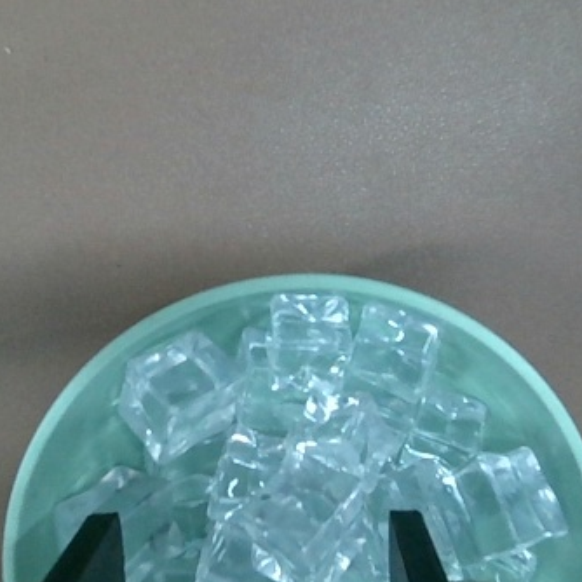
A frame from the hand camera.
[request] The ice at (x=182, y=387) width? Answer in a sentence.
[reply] The real-world width of the ice at (x=182, y=387) is close to 0.029 metres.
